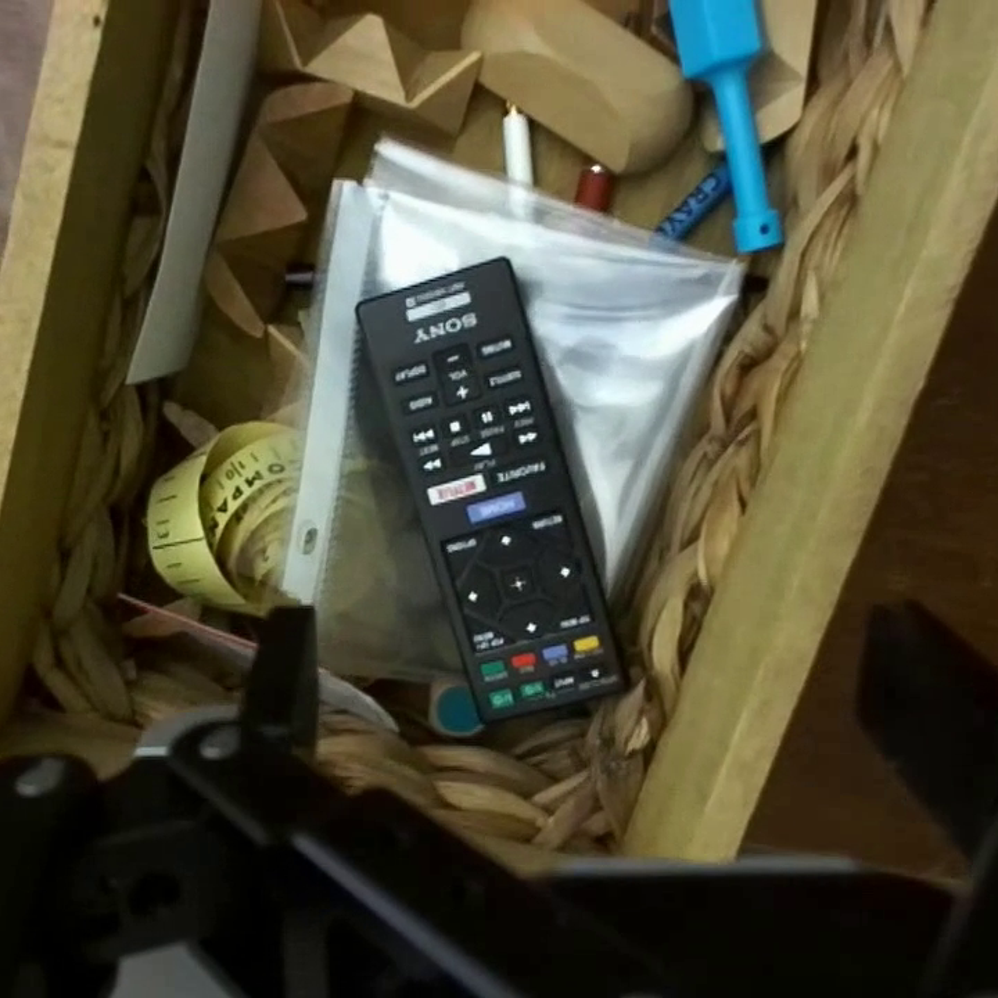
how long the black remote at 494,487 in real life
About 12.7 centimeters.
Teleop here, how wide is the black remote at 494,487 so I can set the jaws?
About 4.3 centimeters.
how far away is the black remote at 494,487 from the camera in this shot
About 28.3 centimeters.
